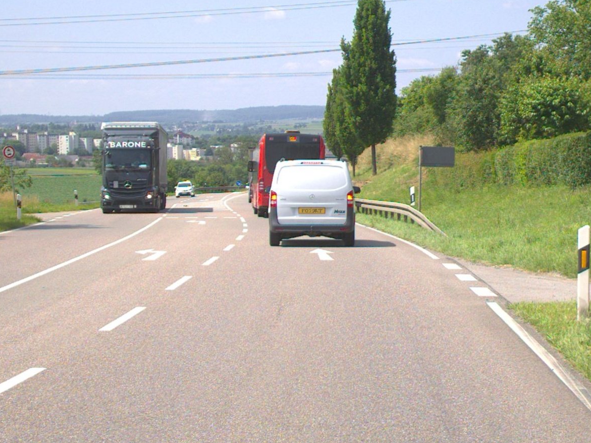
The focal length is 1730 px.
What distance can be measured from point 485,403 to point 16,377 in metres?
3.74

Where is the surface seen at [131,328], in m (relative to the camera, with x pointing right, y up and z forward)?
(-1.65, -1.07, 17.55)

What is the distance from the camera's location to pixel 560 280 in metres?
27.2

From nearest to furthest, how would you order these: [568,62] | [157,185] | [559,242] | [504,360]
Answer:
1. [504,360]
2. [559,242]
3. [568,62]
4. [157,185]

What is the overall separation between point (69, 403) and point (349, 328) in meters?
6.20

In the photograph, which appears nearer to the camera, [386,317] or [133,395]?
[133,395]

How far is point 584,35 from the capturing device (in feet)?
248

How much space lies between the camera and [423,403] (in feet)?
38.7

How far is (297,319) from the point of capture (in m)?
18.6

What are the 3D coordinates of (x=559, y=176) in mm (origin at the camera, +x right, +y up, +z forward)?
(7965, 1350, 51910)

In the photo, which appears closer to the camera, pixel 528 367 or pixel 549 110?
pixel 528 367

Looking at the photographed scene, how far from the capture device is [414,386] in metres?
12.7

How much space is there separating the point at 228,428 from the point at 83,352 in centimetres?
479

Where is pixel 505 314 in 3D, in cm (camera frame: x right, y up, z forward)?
(239, -105, 1959)

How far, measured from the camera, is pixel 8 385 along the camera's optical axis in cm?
1269

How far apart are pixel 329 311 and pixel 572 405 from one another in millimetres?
8382

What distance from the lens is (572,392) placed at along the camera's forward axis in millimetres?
12368

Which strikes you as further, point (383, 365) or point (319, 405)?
point (383, 365)

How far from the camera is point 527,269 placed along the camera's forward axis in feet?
97.2

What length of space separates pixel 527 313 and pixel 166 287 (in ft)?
20.8

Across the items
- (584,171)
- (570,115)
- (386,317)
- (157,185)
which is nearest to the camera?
(386,317)

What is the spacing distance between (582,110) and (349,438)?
46260 mm

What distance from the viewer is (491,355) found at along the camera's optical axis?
15.0 m
